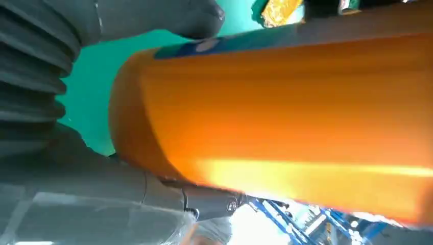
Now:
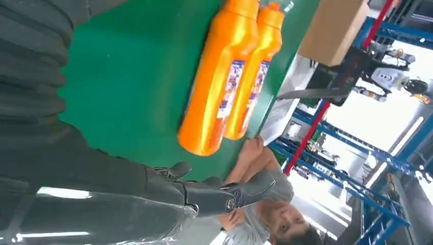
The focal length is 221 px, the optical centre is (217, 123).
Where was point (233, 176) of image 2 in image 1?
hidden
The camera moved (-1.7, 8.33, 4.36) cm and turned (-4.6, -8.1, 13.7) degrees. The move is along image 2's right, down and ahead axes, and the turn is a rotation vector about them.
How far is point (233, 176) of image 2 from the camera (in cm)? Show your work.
Same point in image 1: hidden, so can't triangulate
Depth ≈ 82.0 cm
